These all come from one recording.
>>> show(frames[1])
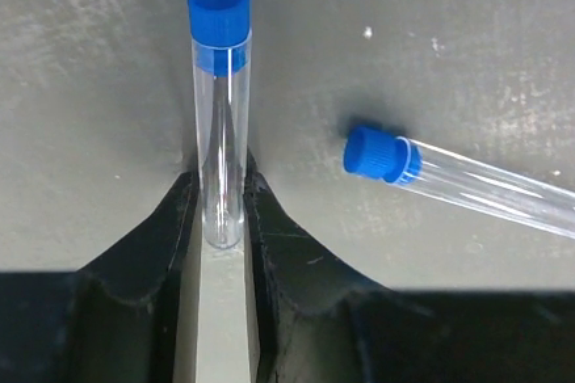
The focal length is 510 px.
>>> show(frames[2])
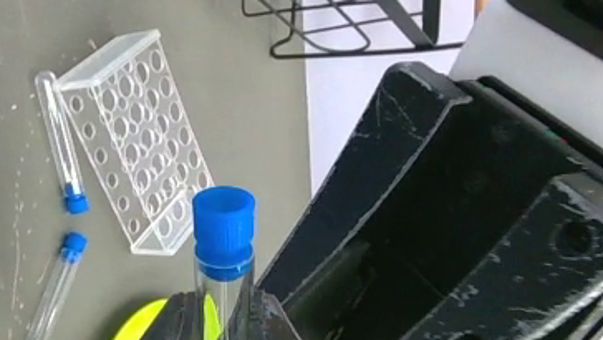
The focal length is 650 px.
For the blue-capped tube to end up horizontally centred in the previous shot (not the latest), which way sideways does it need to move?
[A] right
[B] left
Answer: [B]
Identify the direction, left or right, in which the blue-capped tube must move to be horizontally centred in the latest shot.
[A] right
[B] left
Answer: [A]
